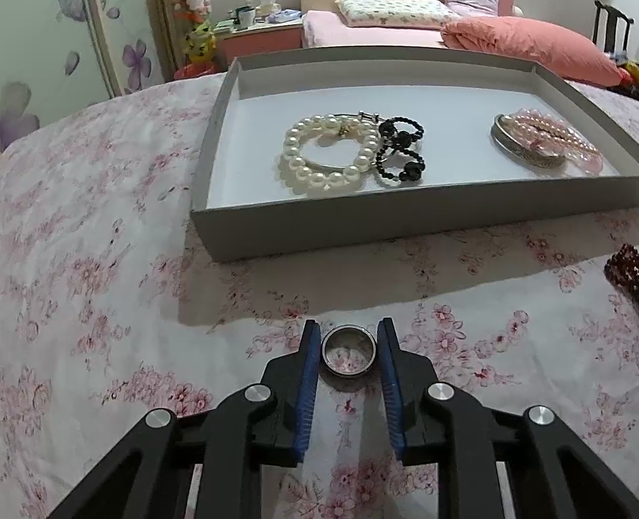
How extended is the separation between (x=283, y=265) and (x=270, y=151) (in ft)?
0.308

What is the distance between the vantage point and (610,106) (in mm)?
289

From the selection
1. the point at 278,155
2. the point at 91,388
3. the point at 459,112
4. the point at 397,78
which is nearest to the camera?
the point at 91,388

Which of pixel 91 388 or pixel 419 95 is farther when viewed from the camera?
pixel 419 95

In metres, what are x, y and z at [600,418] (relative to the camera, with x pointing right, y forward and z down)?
(0.119, 0.092, 0.072)

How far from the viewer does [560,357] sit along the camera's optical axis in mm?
114

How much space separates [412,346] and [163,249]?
0.435 ft

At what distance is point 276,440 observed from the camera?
68 millimetres

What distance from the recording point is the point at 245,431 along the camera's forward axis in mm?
66

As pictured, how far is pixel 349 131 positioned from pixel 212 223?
0.412ft

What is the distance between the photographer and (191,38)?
1549 mm

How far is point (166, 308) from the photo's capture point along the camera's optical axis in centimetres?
14.2

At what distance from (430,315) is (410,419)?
7.0 centimetres

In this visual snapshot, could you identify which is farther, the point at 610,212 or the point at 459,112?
the point at 459,112

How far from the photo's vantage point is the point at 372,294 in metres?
0.143

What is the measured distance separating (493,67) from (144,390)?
15.59 inches

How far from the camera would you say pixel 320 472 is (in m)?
0.099

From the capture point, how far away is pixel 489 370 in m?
0.116

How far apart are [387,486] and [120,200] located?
0.723ft

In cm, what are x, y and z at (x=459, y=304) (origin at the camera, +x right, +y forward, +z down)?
(6.1, 13.6, 2.0)

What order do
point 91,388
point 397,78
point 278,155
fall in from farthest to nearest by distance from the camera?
point 397,78, point 278,155, point 91,388

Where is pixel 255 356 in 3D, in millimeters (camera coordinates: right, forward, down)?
(-26, 127, 39)

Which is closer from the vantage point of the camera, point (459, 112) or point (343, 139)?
point (343, 139)
